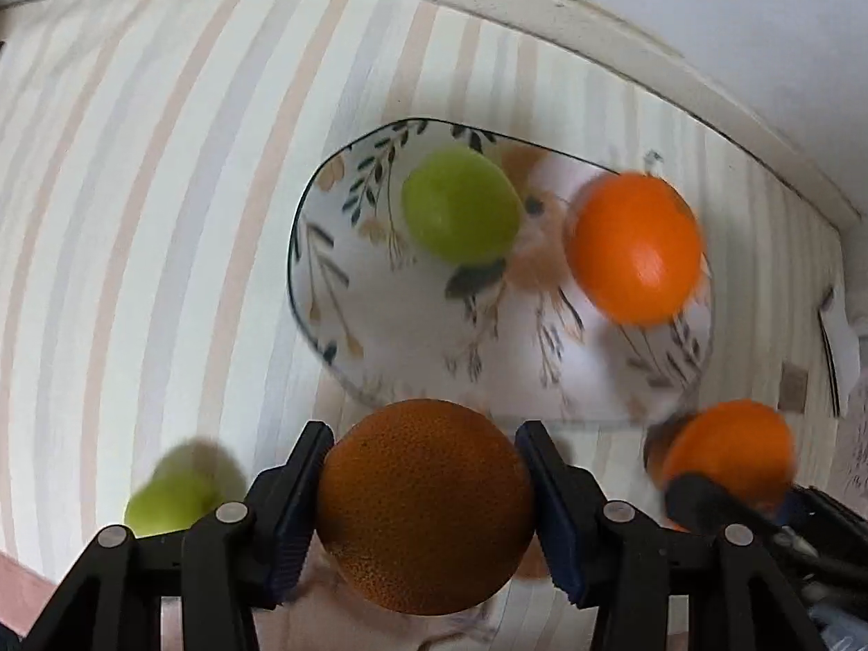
If someone said the green fruit at (462, 209) is farther from the camera than the dull orange fruit at (424, 515), would they be right or wrong? Return JSON.

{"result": "right"}

Pulled directly away from the camera, would the dull orange fruit at (424, 515) lead the way ahead of the green fruit at (462, 209)? Return JSON.

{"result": "no"}

